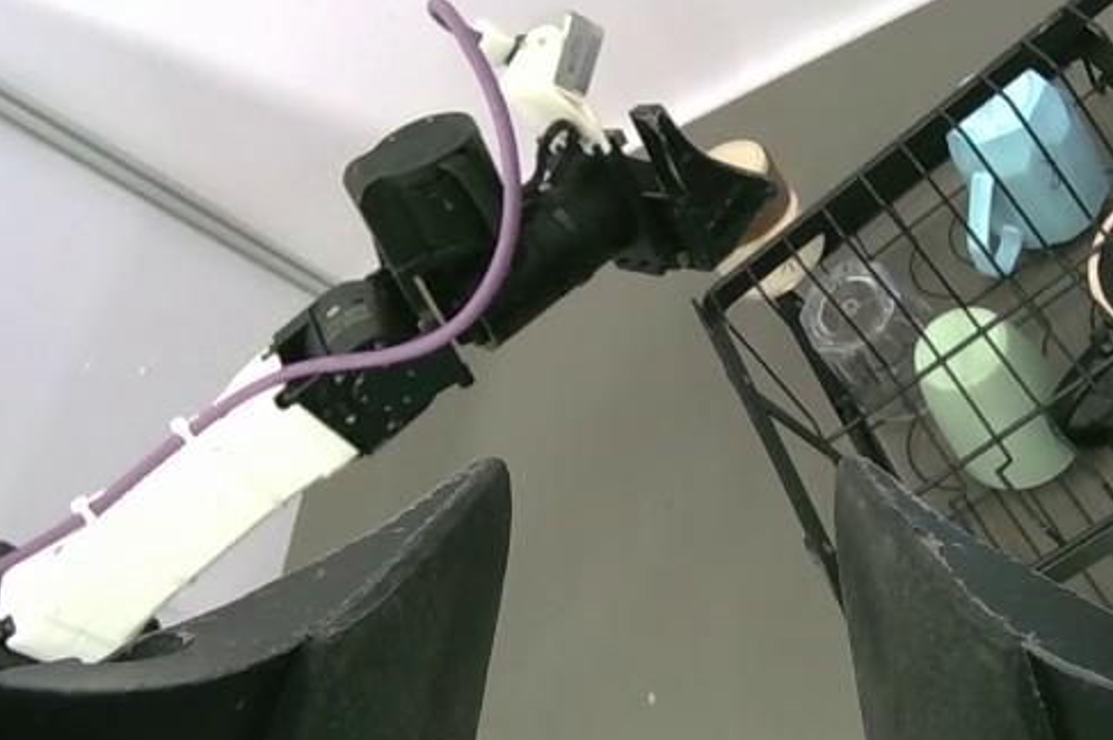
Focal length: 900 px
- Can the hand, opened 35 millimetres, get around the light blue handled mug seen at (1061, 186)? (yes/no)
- No
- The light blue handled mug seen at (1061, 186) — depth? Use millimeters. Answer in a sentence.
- The light blue handled mug seen at (1061, 186) has a depth from the camera of 565 millimetres.
